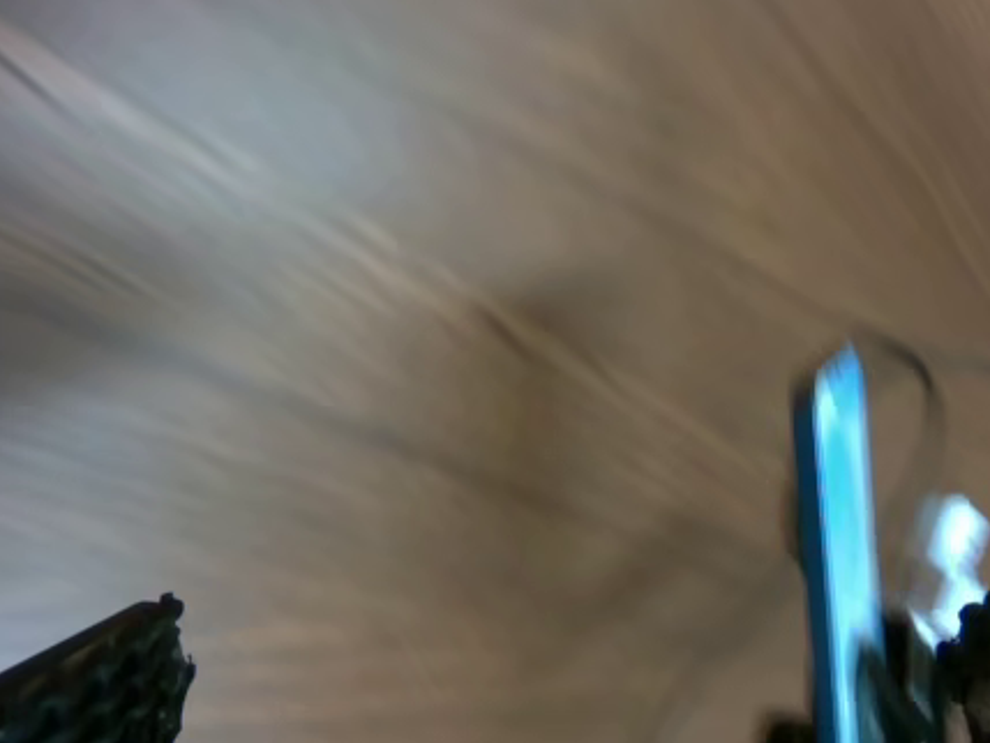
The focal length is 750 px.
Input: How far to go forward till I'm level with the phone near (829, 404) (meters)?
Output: approx. 0.128 m
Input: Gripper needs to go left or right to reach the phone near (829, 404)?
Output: right
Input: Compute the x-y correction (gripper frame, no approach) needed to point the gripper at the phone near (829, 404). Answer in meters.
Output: 0.085 m to the right and 0.033 m down
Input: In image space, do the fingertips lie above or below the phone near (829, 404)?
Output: below
